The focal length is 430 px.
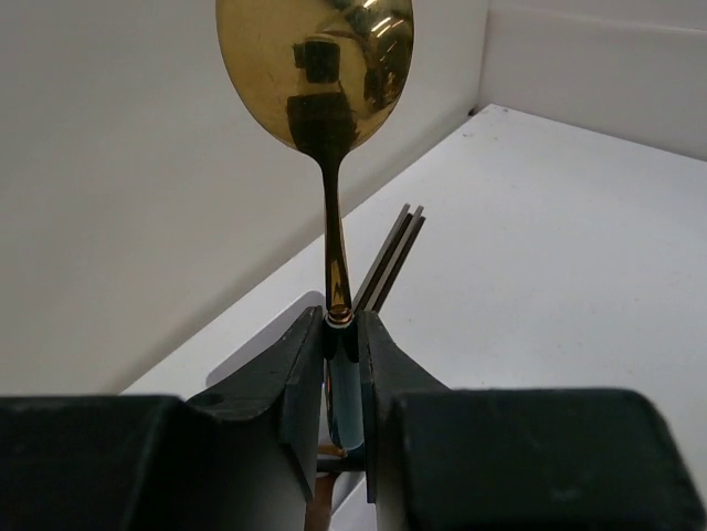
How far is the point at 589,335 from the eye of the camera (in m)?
0.397

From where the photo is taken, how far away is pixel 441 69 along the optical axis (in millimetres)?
603

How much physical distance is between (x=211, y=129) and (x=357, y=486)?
0.978 feet

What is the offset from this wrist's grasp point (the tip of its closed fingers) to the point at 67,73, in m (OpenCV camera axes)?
(-0.176, -0.141, 0.120)

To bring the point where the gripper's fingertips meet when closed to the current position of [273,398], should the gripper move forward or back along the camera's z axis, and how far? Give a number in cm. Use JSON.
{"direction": "back", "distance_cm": 7.5}

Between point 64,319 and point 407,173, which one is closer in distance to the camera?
point 64,319

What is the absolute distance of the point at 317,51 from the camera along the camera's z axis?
0.091m

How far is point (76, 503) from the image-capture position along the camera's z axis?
30 millimetres

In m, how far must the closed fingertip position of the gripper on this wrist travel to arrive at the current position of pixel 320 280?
0.327

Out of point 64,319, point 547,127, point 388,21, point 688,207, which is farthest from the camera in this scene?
point 547,127

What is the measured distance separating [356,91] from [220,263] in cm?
37.4

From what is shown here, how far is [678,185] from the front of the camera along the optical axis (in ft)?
1.737

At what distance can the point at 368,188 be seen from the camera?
586 millimetres

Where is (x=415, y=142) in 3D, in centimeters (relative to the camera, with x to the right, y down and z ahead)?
(8.7, -19.0, 63.5)

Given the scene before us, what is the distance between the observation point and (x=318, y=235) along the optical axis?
550 mm

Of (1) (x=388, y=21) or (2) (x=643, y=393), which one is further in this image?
(2) (x=643, y=393)

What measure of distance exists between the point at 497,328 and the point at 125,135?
35.5cm

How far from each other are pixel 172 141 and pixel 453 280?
0.975 ft

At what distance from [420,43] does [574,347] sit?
402 mm

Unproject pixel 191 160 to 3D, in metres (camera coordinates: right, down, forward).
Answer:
(-0.140, -0.094, 0.365)

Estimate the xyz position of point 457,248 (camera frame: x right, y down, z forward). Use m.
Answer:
(0.115, -0.026, 0.490)

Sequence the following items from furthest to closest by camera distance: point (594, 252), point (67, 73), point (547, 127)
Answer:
point (547, 127) > point (594, 252) > point (67, 73)

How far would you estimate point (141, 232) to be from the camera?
1.176 ft

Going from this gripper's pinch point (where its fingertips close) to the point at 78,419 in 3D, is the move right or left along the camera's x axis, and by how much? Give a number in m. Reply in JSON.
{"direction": "left", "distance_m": 0.016}

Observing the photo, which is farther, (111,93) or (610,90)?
(610,90)

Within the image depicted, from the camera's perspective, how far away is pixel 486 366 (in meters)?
0.387

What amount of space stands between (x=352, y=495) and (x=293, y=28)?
0.763 feet
